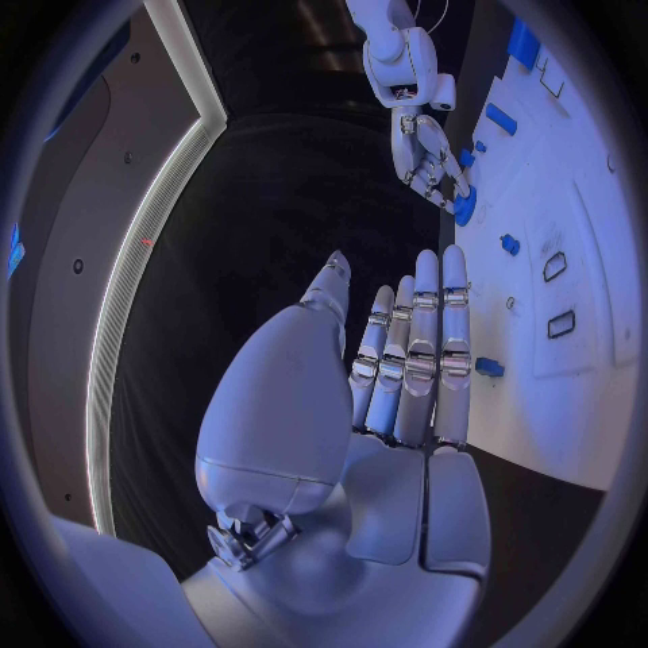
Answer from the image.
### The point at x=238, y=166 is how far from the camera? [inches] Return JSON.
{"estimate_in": 35.3}

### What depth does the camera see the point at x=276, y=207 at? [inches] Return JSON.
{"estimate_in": 32.3}

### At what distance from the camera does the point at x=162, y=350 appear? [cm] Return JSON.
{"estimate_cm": 78.5}

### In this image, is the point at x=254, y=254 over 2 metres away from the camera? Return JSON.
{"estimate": false}

